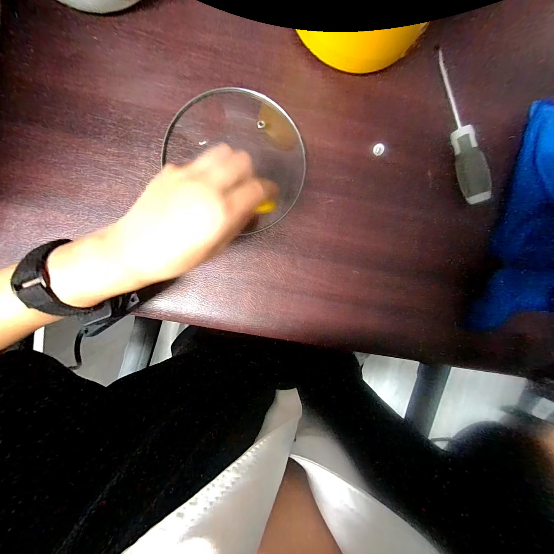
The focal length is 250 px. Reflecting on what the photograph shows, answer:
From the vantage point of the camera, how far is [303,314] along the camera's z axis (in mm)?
306

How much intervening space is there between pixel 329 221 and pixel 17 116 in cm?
36.0

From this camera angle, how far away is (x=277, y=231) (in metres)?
0.297

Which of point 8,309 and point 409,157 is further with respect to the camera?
point 409,157

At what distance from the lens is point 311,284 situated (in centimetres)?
30.4

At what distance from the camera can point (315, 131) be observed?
29.4 centimetres

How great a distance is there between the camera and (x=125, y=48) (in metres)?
0.273

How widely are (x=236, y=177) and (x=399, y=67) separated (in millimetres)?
258

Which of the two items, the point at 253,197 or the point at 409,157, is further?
the point at 409,157

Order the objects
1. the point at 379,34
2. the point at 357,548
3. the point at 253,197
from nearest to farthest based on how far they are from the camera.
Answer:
1. the point at 357,548
2. the point at 253,197
3. the point at 379,34

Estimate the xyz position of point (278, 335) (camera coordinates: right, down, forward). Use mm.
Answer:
(2, 71, 306)

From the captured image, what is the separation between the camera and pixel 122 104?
0.913ft

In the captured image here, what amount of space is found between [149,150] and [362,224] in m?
0.260

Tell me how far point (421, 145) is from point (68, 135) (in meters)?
0.403

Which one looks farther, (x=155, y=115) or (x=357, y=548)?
(x=155, y=115)

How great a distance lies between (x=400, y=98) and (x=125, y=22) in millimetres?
316

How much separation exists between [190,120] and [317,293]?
0.247m

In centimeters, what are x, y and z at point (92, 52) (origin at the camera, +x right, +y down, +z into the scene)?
(-20.1, -24.4, 27.2)

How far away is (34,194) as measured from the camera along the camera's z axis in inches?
10.74

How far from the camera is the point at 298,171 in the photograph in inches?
11.50

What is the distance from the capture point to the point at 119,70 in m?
0.276

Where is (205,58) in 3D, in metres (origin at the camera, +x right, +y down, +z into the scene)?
(-0.079, -0.244, 0.279)

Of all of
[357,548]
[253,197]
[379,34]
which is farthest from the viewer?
[379,34]
